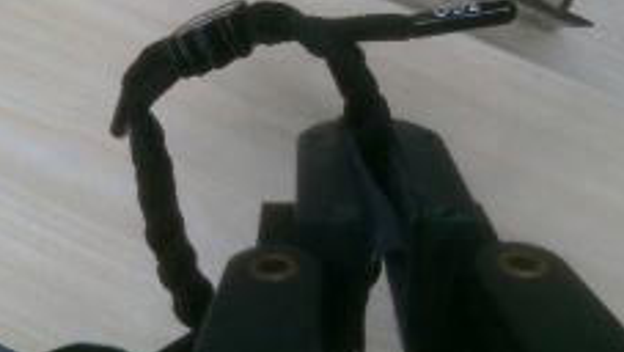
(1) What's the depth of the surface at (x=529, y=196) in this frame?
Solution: 0.160 meters.
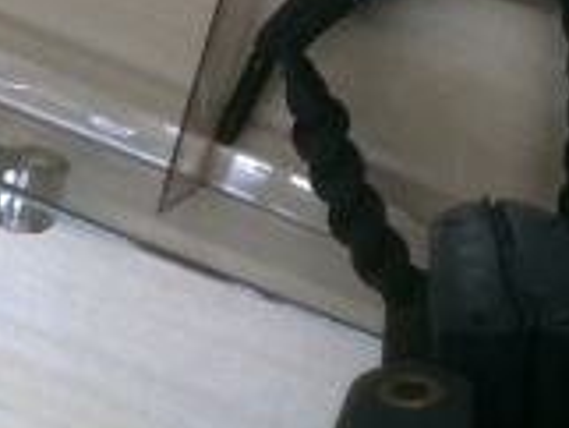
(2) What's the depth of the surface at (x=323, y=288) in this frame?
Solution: 0.143 meters.
